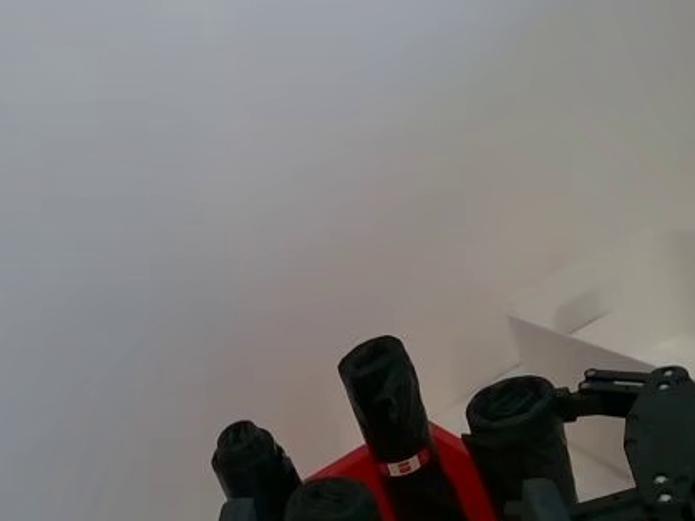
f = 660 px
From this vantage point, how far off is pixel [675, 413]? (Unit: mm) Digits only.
275
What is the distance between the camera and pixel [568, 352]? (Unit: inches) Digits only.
18.1
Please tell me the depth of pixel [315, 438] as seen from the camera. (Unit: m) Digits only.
0.566
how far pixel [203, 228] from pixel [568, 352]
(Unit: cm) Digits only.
28.3
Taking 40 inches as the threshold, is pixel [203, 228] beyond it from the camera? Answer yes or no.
No.
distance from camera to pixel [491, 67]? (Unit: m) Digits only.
0.598
